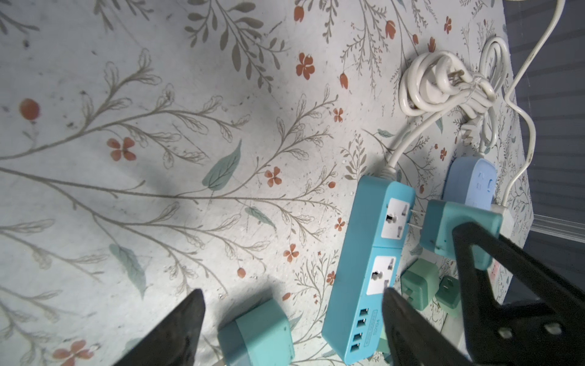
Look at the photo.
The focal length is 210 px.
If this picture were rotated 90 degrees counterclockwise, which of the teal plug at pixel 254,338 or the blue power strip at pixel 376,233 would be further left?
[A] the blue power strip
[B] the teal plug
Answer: [A] the blue power strip
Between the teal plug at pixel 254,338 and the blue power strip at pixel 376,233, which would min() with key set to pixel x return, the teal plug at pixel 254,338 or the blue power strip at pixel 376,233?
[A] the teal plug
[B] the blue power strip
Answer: [A] the teal plug
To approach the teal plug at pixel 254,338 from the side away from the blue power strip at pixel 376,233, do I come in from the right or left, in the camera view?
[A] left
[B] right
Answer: [A] left
